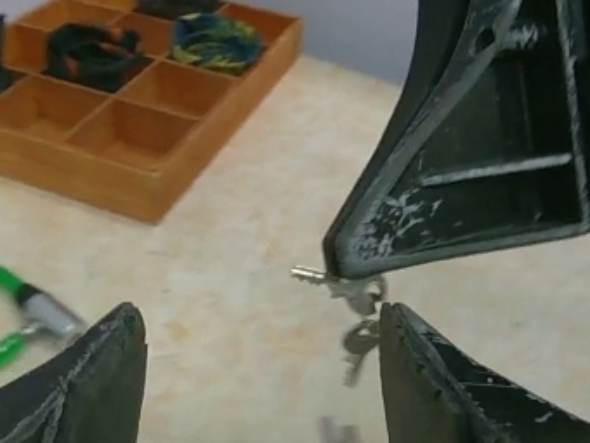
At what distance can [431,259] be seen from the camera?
20.3cm

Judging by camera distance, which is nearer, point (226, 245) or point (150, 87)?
point (226, 245)

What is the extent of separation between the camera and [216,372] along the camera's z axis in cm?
42.2

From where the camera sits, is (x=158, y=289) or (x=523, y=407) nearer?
(x=523, y=407)

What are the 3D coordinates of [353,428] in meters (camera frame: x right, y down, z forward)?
(0.034, 0.122, 0.400)

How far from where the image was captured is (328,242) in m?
0.197

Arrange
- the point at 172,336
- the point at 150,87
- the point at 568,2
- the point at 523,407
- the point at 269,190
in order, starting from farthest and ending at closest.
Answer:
the point at 150,87 → the point at 269,190 → the point at 172,336 → the point at 568,2 → the point at 523,407

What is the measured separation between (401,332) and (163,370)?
12.56 inches

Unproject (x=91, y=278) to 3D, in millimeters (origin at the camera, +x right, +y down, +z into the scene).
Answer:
(-145, 41, 474)

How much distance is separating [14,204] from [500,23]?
0.435 metres

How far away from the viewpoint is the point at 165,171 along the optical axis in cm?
51.2

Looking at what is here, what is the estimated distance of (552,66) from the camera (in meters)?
0.208

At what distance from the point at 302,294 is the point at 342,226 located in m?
0.295

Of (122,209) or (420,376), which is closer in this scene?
(420,376)

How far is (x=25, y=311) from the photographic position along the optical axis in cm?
42.5

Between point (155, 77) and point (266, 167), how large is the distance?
140mm

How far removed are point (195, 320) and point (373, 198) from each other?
11.14 inches

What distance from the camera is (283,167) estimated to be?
0.608m

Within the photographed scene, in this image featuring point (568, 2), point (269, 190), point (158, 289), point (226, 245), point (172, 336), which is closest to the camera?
point (568, 2)

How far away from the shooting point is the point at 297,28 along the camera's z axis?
747 millimetres

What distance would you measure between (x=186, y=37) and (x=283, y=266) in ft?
0.925

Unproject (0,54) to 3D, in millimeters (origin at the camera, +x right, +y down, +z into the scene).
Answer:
(-253, -143, 570)

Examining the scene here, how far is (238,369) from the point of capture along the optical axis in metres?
0.426
